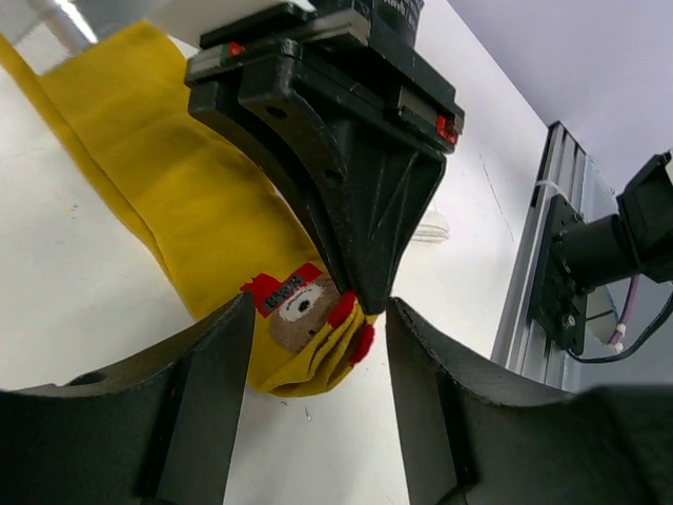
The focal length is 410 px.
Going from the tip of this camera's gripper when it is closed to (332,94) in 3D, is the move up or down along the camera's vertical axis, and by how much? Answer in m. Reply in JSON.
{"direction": "up", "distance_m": 0.069}

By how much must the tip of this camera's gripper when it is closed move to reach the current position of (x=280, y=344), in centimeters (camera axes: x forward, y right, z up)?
(4.8, -2.0, -2.5)

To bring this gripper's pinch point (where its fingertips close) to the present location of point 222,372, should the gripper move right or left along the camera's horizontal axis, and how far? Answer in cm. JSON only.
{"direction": "left", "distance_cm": 2.4}

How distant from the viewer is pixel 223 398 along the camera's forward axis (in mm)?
111

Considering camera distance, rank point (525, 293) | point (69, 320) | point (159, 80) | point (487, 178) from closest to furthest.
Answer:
point (69, 320) < point (159, 80) < point (525, 293) < point (487, 178)

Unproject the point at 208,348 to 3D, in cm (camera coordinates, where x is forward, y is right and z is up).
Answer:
(9.8, -3.0, -2.2)

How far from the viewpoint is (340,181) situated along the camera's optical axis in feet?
0.493

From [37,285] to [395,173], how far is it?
153 mm

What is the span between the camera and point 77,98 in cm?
19.5

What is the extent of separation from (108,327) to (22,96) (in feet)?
0.376

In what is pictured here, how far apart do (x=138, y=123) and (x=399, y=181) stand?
0.444 feet

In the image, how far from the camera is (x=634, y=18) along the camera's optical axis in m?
0.502

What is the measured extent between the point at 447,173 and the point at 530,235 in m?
0.126

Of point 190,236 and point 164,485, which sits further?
point 190,236

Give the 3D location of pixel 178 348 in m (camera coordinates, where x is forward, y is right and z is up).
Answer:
(0.092, -0.035, -0.021)

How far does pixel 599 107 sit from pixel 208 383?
2.215 ft

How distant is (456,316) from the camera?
0.309 meters

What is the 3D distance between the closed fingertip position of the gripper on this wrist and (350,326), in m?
0.039

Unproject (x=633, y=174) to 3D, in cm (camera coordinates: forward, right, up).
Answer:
(61.6, 45.3, 12.3)

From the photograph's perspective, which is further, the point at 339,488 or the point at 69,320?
the point at 339,488

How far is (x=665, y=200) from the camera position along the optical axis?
323mm

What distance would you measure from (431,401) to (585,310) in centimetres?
40.7

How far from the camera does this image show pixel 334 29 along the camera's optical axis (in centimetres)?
11.4

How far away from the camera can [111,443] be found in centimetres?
5.7

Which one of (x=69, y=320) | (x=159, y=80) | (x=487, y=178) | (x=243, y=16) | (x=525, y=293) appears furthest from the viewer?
(x=487, y=178)

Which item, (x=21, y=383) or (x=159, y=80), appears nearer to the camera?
(x=21, y=383)

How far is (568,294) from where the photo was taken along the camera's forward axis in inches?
15.65
